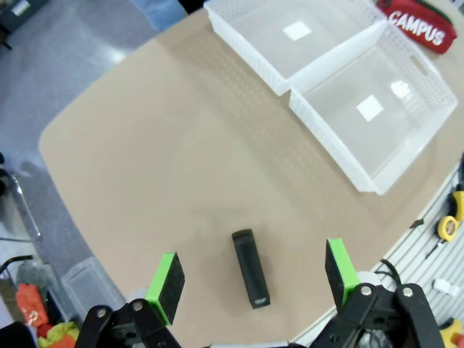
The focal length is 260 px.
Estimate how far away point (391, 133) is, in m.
0.426
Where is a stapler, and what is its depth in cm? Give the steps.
Location: (251, 270)
Edges: (241, 271), (261, 266)
Size in pixels = sqrt((261 - 241)^2 + (271 - 266)^2) = 21 px
Physical size: about 3.0 cm
Depth = focal length * physical size / size in pixels = 260 * 3.0 / 21 = 37.1 cm
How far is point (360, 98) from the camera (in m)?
0.436
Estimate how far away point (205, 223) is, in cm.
41.0
